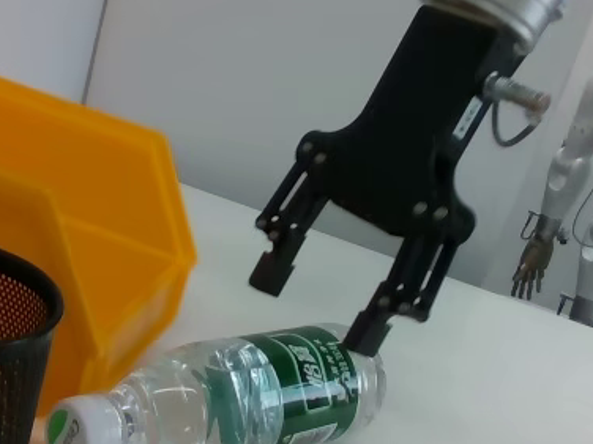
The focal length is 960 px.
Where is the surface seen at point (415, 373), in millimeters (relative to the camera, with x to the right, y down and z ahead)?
(76, 97, 611)

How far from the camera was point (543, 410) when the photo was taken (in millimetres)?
619

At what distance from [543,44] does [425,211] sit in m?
0.477

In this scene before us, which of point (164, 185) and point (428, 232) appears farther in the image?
point (164, 185)

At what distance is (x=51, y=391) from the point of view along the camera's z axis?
1.319ft

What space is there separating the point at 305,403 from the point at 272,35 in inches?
18.79

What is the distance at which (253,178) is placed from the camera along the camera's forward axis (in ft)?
2.904

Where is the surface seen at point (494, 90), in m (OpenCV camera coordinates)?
(0.080, -0.053, 0.397)

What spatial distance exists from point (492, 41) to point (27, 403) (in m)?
0.227

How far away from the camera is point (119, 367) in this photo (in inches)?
17.56

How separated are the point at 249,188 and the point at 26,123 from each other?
0.390 metres

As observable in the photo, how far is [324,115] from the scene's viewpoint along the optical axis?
2.816 feet

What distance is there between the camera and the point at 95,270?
52.0 centimetres

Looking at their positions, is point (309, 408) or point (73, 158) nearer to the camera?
point (309, 408)

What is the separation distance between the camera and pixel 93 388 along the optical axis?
0.409m

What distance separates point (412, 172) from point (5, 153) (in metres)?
0.240

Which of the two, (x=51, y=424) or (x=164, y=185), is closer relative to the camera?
(x=51, y=424)

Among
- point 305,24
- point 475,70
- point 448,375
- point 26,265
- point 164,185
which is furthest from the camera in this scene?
point 305,24

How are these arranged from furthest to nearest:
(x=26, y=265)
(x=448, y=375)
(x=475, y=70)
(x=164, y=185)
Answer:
(x=448, y=375) → (x=164, y=185) → (x=475, y=70) → (x=26, y=265)

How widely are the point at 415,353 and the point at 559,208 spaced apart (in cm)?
183.8

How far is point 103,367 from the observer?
0.405m

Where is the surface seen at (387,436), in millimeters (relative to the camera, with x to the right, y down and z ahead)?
(50, 118, 524)

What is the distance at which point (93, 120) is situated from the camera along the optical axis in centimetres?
50.6
